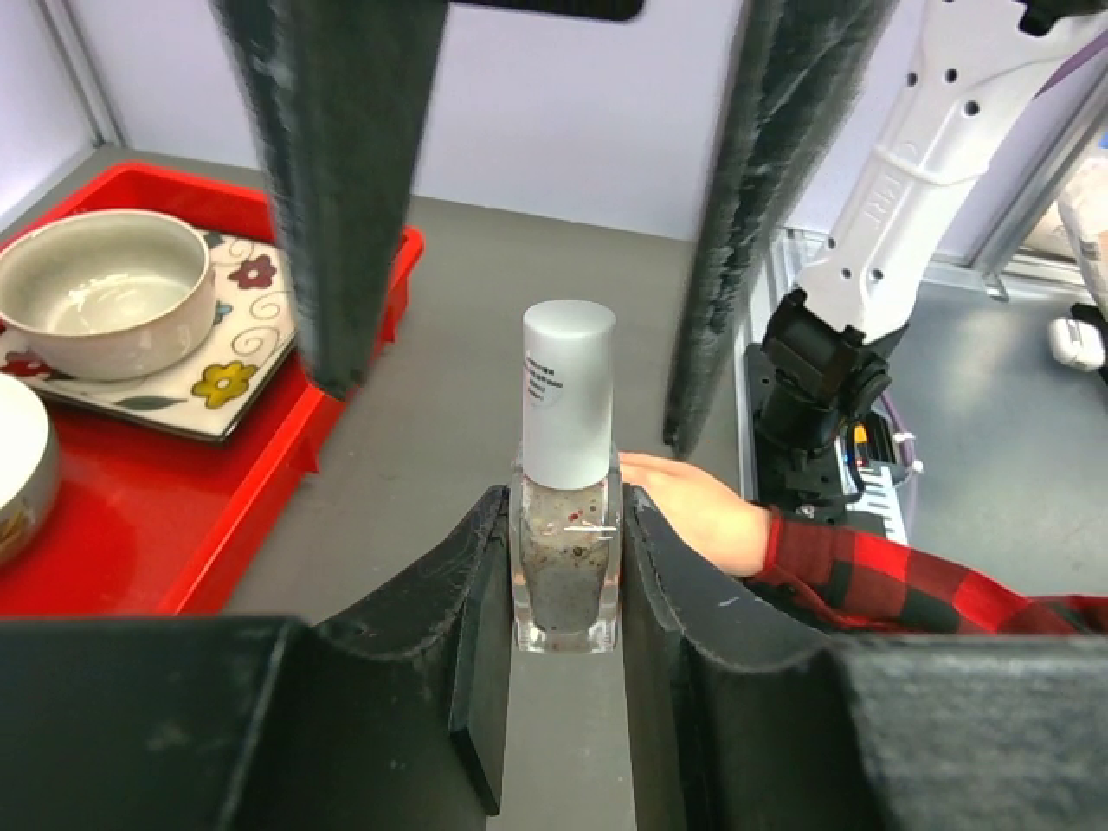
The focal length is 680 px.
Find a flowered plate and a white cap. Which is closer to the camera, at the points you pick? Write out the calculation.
Flowered plate: pixel (217, 371), depth ≈ 51.6 cm
White cap: pixel (570, 386), depth ≈ 11.0 cm
Depths: 11.0 < 51.6
Answer: white cap
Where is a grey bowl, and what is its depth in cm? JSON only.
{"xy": [103, 291], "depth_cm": 53.8}
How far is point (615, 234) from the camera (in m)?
0.738
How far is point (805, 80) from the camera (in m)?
0.072
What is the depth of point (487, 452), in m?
0.531
